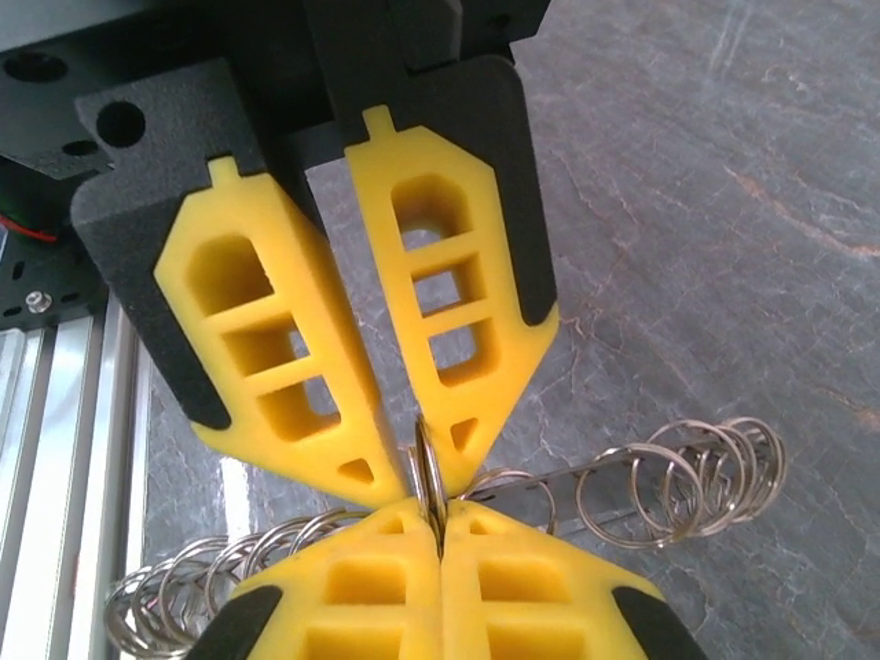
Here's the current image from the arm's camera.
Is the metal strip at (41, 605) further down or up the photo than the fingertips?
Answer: down
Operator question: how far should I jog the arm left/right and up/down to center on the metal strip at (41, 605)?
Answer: left: 186 millimeters and down: 151 millimeters
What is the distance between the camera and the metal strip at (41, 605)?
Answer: ~246 millimeters
